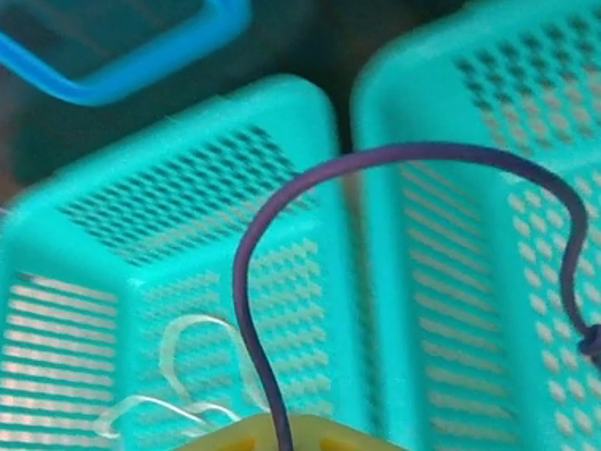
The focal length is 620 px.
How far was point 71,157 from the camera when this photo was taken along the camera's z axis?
404mm

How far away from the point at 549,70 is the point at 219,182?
20.3 centimetres

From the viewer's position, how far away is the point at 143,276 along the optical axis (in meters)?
0.477

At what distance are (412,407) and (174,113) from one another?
0.742 ft

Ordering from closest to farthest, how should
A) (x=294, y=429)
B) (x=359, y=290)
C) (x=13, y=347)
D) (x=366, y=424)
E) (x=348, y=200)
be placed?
(x=294, y=429) < (x=366, y=424) < (x=359, y=290) < (x=348, y=200) < (x=13, y=347)

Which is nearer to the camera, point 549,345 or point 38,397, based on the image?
point 549,345

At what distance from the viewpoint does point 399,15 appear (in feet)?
1.054

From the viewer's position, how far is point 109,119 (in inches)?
14.69

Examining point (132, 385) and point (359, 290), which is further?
point (132, 385)

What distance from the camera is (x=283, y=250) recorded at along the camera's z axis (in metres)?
0.423

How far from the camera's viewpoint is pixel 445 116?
323 mm

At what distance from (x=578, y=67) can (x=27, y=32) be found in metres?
0.274

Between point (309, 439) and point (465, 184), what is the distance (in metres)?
0.286

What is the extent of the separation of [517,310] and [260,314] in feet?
0.541

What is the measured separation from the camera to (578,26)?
0.933 feet

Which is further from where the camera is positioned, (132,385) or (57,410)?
(132,385)

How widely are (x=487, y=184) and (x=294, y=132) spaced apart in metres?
0.114

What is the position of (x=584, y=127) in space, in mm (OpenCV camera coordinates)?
(151, -52, 332)

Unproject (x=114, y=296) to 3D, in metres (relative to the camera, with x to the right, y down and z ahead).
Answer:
(-0.142, 0.054, 0.469)

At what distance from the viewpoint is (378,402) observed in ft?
0.822

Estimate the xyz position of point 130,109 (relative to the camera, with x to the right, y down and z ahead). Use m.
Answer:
(-0.102, -0.069, 0.367)

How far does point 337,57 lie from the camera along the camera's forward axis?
1.133 ft

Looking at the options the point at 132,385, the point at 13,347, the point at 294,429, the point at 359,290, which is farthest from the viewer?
the point at 132,385
